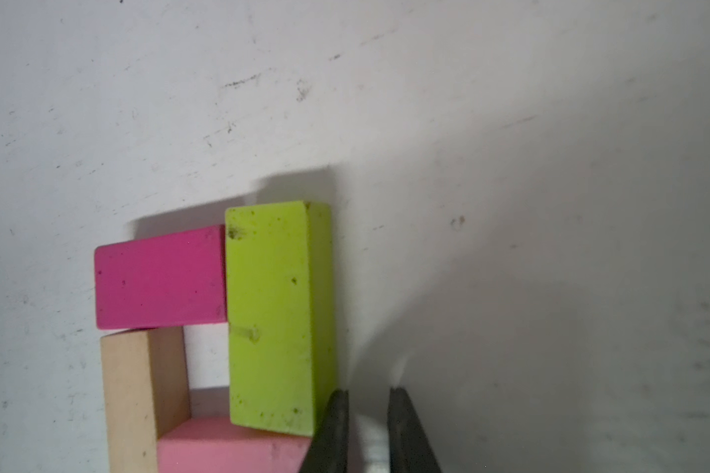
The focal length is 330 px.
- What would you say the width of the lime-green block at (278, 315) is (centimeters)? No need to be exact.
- Around 3 cm
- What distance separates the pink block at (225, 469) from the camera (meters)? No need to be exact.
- Around 0.10 m
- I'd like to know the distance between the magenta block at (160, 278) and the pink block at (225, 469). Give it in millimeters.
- Around 59 mm
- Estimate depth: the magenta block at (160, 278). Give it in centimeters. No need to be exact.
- Around 11 cm
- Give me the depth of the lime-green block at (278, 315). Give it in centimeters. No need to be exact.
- Around 10 cm
